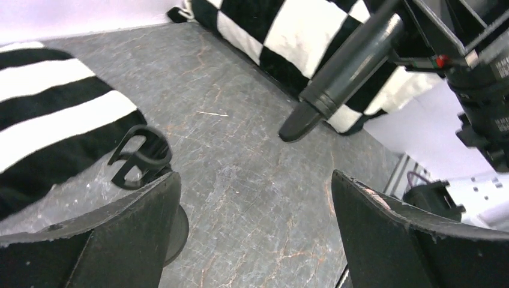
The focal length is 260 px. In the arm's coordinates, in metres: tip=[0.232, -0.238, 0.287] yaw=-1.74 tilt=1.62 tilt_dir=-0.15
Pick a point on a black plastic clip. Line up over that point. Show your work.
Black plastic clip: pixel (150, 158)
Spot straight below the gripper: below the image
Error right in the image ≈ -0.066 m
Error up in the image ≈ 0.041 m
Image right, in the arm's axes = (cos(yaw), sin(yaw)) = (cos(-1.74), sin(-1.74)) = (-0.168, -0.986)
Image up, in the arm's axes = (-sin(yaw), cos(yaw)) = (0.986, -0.168)
Move = error right · image right + error up · image up = -0.066 · (-0.168, -0.986) + 0.041 · (0.986, -0.168) = (0.052, 0.058) m
Target = tip + move = (0.232, -0.238) + (0.052, 0.058) = (0.284, -0.180) m
Distance to move = √(0.052² + 0.058²) = 0.078 m
Lined up before the move (within 0.02 m)? 0.078 ≥ 0.02, so no
